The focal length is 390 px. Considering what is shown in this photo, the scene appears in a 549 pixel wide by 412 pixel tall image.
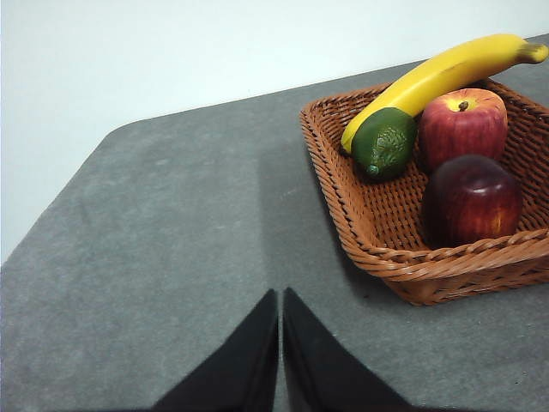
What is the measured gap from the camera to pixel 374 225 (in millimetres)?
319

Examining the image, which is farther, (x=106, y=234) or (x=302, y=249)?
(x=106, y=234)

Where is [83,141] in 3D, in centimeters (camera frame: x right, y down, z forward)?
(-35.8, -11.9, 71.0)

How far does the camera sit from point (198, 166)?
49.4 cm

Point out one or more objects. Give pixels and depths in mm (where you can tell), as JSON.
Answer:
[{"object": "wicker basket", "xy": [377, 245]}, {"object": "apple", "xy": [464, 124], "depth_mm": 306}]

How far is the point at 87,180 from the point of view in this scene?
1.710ft

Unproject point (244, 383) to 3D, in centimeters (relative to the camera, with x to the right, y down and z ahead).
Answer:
(-0.7, 3.3, 7.3)

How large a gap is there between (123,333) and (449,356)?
0.22 meters

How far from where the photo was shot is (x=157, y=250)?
0.36 metres

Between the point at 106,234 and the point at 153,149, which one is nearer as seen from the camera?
the point at 106,234

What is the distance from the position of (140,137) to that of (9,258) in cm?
29.6

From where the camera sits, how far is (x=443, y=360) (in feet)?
0.73

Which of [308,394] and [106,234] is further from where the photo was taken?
[106,234]

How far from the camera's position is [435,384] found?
212mm

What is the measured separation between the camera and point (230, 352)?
0.277 ft

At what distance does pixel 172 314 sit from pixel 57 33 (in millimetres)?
557

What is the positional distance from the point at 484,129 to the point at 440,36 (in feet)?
1.53

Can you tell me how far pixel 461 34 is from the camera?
2.262ft
